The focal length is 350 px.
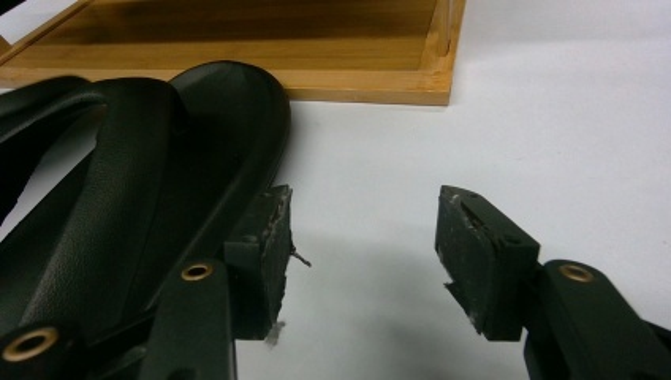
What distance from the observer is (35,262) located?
0.493ft

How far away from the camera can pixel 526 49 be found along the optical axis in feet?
0.683

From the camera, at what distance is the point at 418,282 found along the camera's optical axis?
135 millimetres

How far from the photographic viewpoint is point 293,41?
0.260m

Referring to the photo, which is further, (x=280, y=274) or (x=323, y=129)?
(x=323, y=129)

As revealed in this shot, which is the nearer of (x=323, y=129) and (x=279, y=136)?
(x=279, y=136)

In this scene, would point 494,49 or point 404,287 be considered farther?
point 494,49

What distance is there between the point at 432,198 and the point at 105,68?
1.006 feet

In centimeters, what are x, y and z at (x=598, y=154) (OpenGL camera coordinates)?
(11.9, 1.6, -15.4)

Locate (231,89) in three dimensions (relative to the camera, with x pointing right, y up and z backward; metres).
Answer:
(-0.062, 0.061, -0.208)

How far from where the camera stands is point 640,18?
20.5 cm

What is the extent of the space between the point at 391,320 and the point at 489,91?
0.457ft

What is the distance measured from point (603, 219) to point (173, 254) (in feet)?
0.557

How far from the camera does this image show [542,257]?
0.132 meters

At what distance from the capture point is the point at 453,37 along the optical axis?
0.710 ft

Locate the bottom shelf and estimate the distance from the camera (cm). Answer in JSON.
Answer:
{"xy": [239, 38], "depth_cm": 28.2}

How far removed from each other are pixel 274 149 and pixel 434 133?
0.084m

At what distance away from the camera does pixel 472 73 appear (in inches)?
8.05
